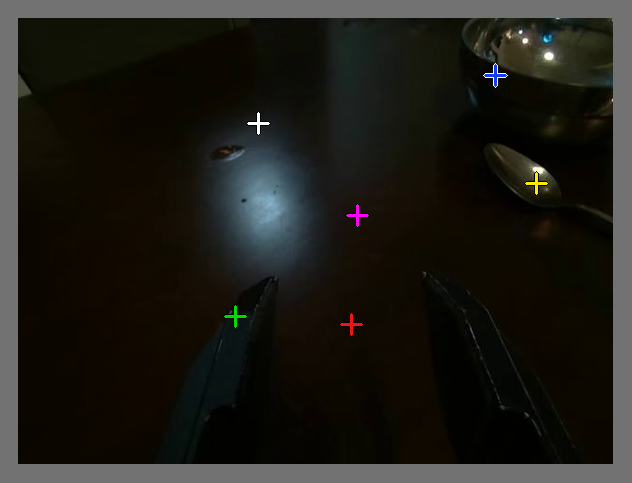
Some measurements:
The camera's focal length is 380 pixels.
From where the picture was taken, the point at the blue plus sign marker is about 277 mm away.
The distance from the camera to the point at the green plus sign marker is 87 mm.
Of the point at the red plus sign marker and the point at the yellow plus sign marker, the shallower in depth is the point at the red plus sign marker.
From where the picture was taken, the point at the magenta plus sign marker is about 249 mm away.
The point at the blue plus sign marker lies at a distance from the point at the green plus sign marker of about 279 mm.
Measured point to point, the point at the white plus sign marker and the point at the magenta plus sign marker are 161 mm apart.
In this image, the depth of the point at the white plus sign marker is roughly 352 mm.
